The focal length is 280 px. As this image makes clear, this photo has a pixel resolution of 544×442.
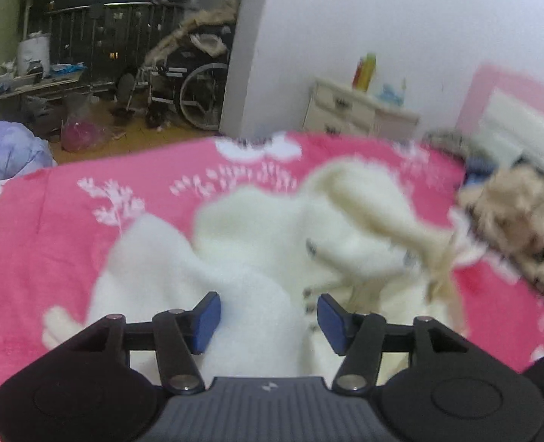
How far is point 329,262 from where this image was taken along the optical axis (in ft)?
0.787

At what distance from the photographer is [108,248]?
0.869 feet

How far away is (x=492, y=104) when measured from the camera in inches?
37.53

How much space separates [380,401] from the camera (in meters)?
0.051

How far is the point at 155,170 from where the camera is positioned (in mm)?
411

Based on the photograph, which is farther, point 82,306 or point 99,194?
point 99,194

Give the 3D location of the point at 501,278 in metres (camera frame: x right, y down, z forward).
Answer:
(0.438, 0.103, 0.398)

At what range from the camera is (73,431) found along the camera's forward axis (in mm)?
34

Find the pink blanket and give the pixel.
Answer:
(58,247)

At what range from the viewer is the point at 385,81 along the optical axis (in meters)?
1.471

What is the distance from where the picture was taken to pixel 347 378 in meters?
0.061

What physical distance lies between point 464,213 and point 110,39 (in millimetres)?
3023

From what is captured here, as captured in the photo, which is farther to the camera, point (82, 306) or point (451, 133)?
point (451, 133)

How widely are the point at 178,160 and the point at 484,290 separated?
22.13 inches

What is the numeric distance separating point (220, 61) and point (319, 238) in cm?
176.5

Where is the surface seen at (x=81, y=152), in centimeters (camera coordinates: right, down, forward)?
(-115.8, -43.4, 140.7)

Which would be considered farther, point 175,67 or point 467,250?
point 175,67

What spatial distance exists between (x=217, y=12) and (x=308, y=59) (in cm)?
72.4
